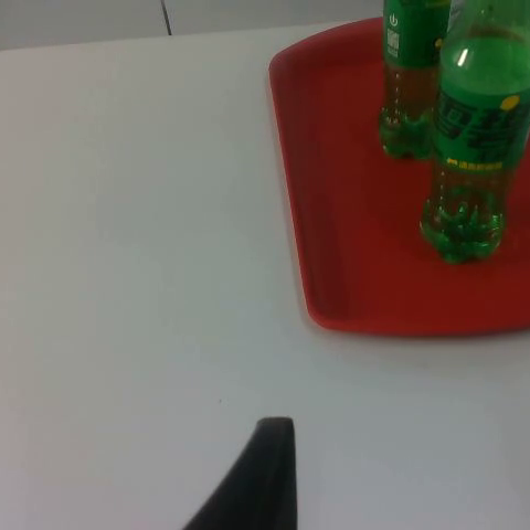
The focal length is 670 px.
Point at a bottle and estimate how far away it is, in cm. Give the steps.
Location: (493, 55)
Opposite edges: (433, 123), (528, 135)
Apparent size = √((528 − 433)² + (135 − 123)²) = 96 px
True size ≈ 5.8 cm
Distance = focal length × true size ÷ apparent size = 670 × 5.8 ÷ 96 = 40.5 cm
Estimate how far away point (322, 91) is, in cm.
65.6
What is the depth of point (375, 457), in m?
0.415
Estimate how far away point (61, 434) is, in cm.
43.2
